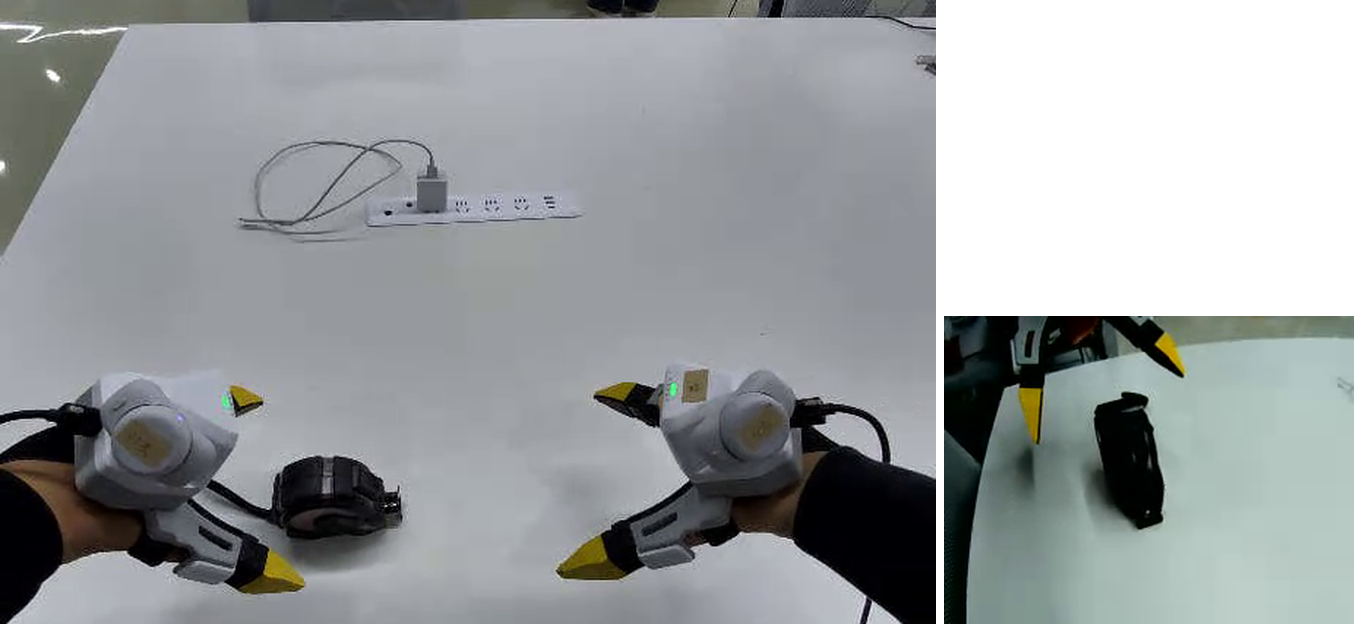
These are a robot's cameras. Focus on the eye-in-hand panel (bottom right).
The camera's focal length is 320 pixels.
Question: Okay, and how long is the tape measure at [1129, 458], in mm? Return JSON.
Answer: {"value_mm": 117}

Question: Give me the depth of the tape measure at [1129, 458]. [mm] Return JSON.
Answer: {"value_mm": 254}

